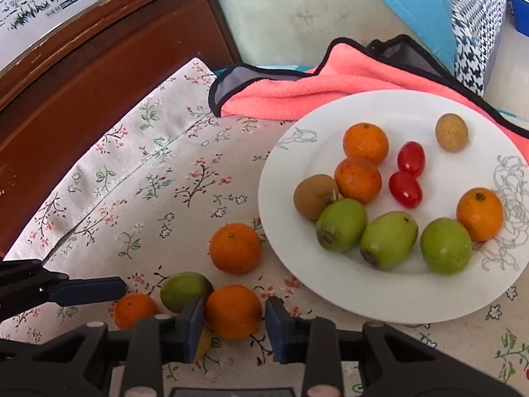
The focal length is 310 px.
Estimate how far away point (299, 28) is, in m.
0.325
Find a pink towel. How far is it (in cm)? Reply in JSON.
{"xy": [348, 72], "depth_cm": 25.6}
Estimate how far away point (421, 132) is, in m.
0.205
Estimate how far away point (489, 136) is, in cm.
16.8
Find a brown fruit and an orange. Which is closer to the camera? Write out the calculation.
Brown fruit: pixel (315, 193), depth: about 18.4 cm
Orange: pixel (234, 311), depth: about 15.6 cm
Comparison: 15.6 < 18.4
Closer to the camera: orange
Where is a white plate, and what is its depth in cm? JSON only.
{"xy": [408, 295], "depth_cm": 14.2}
